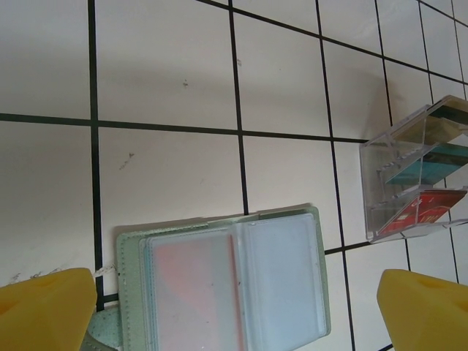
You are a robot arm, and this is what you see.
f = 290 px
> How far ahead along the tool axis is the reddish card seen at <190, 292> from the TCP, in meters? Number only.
0.061
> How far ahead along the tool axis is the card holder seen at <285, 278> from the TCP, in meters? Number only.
0.090
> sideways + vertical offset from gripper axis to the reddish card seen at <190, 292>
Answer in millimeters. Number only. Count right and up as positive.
[-28, -73]
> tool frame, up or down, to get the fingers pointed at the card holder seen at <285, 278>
down
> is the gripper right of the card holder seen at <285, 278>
no
